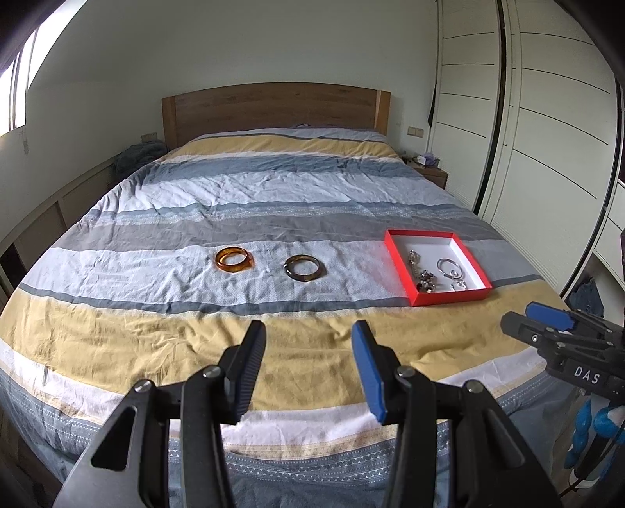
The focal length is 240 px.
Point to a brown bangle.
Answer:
(304, 268)

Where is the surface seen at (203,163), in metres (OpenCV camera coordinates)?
(-0.581, -0.545, 1.150)

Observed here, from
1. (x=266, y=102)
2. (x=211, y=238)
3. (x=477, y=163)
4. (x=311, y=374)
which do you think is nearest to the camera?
(x=311, y=374)

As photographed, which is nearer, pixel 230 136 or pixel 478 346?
pixel 478 346

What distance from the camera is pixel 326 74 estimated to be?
145.8 centimetres

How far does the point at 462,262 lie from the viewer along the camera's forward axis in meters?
0.517

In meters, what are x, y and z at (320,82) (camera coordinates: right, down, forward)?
(0.085, -1.421, 1.496)

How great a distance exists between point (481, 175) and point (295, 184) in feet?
4.595

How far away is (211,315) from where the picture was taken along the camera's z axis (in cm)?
37.6

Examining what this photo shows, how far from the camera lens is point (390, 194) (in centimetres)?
87.0

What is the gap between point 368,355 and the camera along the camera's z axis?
9.0 cm

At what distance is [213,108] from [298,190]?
133.1 cm

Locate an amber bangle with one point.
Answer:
(234,260)

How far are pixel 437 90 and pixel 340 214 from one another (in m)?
1.965

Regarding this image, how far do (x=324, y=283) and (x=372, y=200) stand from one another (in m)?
0.466

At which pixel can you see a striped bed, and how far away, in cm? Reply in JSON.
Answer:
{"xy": [274, 188], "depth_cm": 85.7}

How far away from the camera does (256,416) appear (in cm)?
24.9

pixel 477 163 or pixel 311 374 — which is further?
pixel 477 163

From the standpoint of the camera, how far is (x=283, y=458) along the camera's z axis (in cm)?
20.3

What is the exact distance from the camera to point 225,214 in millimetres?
667
